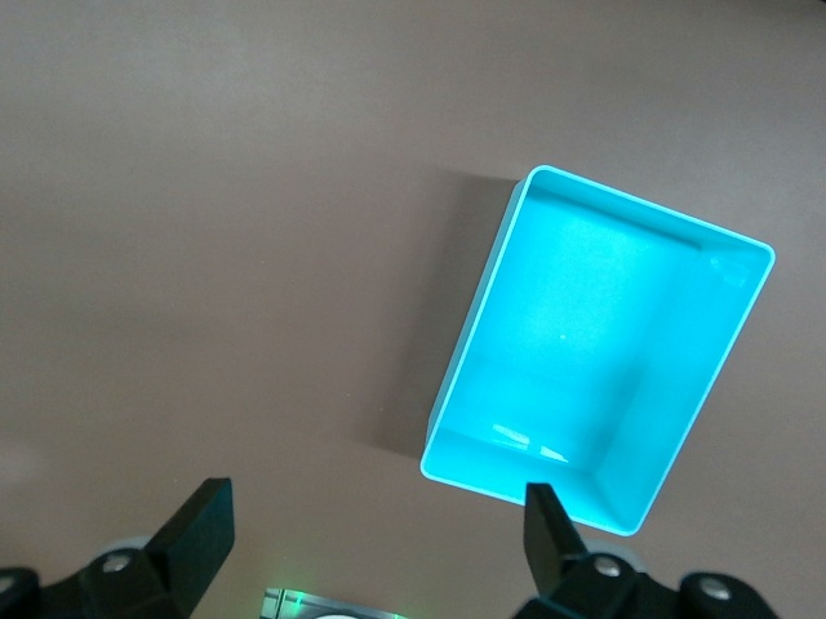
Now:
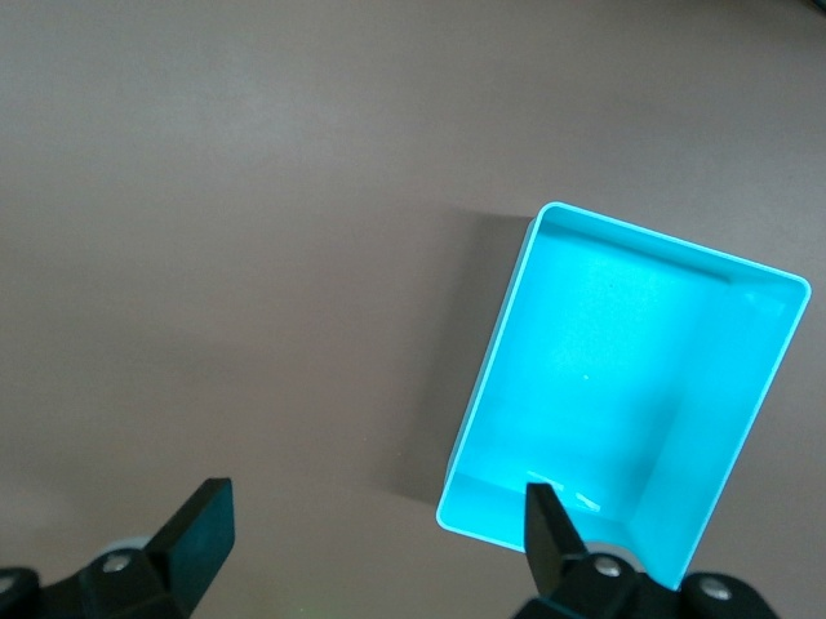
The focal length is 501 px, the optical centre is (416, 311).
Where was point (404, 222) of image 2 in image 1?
[392, 181]
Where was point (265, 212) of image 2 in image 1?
[249, 166]
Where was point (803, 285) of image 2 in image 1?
[768, 253]
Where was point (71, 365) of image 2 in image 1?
[46, 320]
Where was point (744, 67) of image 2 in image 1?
[727, 38]
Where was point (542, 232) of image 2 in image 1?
[529, 196]
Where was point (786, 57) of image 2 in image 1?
[767, 30]
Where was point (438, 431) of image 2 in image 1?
[420, 387]
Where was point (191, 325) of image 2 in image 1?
[173, 281]
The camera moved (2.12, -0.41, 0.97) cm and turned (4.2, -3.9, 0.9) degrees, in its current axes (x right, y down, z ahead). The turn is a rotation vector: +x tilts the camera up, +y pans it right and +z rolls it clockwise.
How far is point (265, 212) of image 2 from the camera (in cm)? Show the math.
Same point in image 1: (249, 166)
Lens distortion: small
Without the rotation = (249, 166) rotated by (-4.2, 3.9, -0.9) degrees = (287, 210)
Shift in x = 287 − 265 = 22 px
Pixels from centre = 287 − 416 = -129 px
Depth = (focal length × move right − pixels from centre × move ahead) / shift = (501 × 2.12 − (-129) × 0.97) / 22 = (1062.12 − (-125.13)) / 22 = 1187.25 / 22 = 54.0 cm
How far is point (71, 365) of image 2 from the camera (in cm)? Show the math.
Same point in image 1: (46, 320)
Lens distortion: small
Without the rotation = (46, 320) rotated by (-4.2, 3.9, -0.9) degrees = (95, 361)
Shift in x = 95 − 71 = 24 px
Pixels from centre = 95 − 416 = -321 px
Depth = (focal length × move right − pixels from centre × move ahead) / shift = (501 × 2.12 − (-321) × 0.97) / 24 = (1062.12 − (-311.37)) / 24 = 1373.49 / 24 = 57.2 cm
